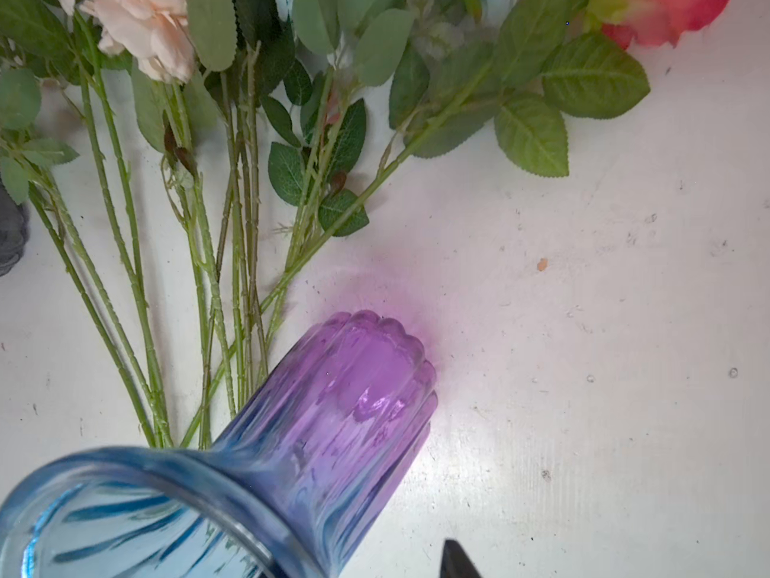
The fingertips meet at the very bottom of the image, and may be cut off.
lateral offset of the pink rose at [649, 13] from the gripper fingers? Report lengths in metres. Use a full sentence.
The lateral offset of the pink rose at [649, 13] from the gripper fingertips is 0.140 m right.
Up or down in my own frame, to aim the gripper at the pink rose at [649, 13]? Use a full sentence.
In the end effector's frame, the vertical direction toward the pink rose at [649, 13] is up.
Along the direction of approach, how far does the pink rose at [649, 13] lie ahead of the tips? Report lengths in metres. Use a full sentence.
Moving straight along its axis, the tool tip reaches the level of the pink rose at [649, 13] after 0.169 m.
